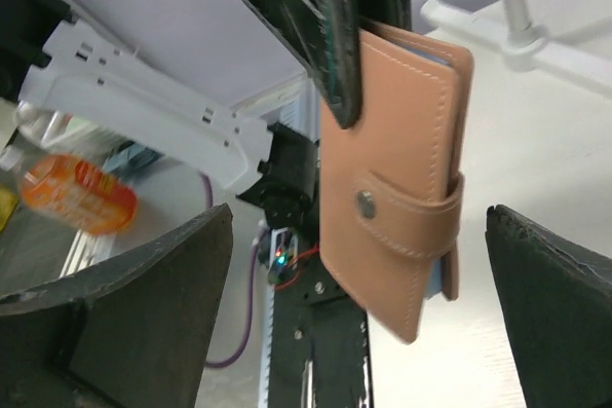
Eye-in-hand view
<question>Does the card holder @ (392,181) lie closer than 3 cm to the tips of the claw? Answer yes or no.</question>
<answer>Yes.</answer>
